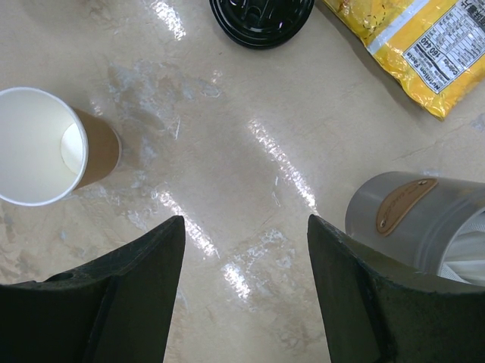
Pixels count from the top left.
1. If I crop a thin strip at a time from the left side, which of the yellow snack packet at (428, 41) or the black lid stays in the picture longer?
The yellow snack packet
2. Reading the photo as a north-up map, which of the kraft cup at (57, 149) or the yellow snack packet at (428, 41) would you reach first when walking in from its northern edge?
The yellow snack packet
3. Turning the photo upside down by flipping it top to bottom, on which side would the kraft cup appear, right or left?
Left
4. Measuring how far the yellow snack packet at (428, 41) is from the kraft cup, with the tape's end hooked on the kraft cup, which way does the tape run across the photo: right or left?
Right
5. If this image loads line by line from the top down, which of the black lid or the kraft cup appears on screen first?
The black lid
